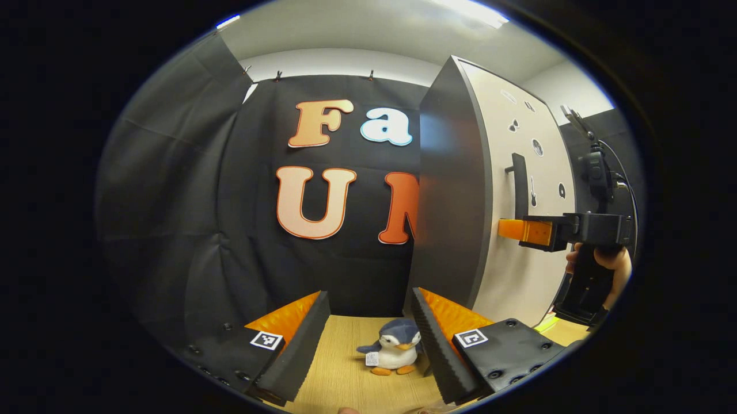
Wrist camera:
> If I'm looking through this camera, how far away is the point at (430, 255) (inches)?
around 16.6 inches
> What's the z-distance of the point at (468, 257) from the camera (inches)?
around 10.4 inches
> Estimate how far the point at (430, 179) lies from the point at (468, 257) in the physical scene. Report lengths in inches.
around 11.4 inches
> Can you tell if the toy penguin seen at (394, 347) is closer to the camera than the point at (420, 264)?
yes
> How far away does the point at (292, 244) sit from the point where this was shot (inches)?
around 26.4 inches
